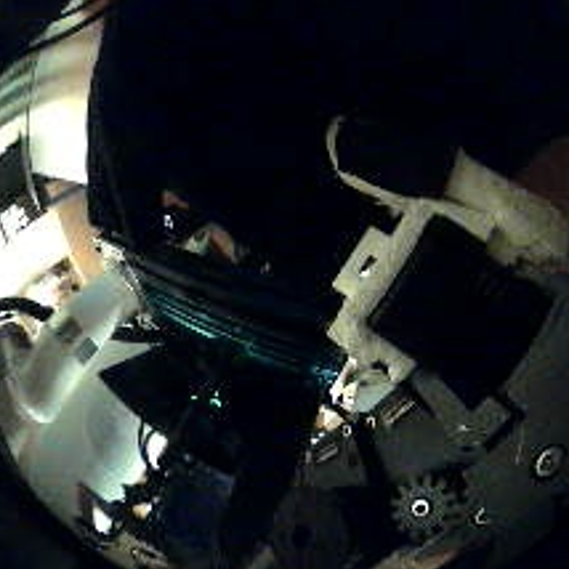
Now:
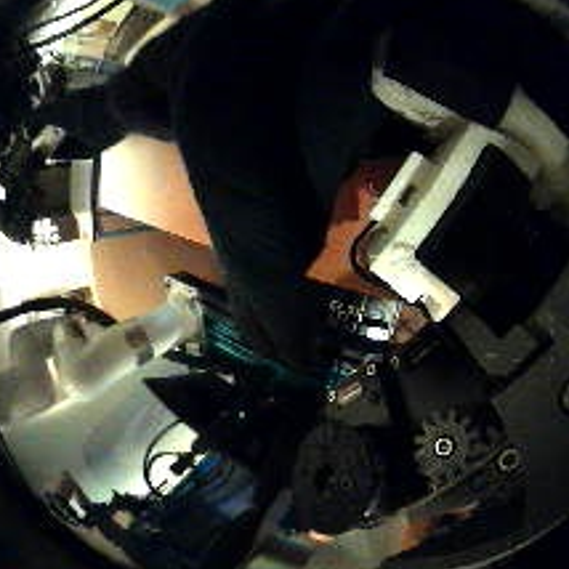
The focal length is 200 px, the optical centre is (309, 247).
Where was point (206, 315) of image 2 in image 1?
[144, 281]
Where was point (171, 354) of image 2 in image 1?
[120, 334]
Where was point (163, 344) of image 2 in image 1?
[106, 327]
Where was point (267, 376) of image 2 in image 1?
[234, 351]
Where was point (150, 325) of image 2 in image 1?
[82, 310]
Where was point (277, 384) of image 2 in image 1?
[249, 360]
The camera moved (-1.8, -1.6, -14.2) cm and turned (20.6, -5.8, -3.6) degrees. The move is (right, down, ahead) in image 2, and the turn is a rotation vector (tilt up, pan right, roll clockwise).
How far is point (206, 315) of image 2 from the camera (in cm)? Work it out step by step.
Same point in image 1: (144, 281)
Lens distortion: too large to triangulate
Depth by eye: about 38.9 cm
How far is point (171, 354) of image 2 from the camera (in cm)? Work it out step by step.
Same point in image 1: (120, 334)
Lens distortion: too large to triangulate
Depth by eye: about 37.5 cm
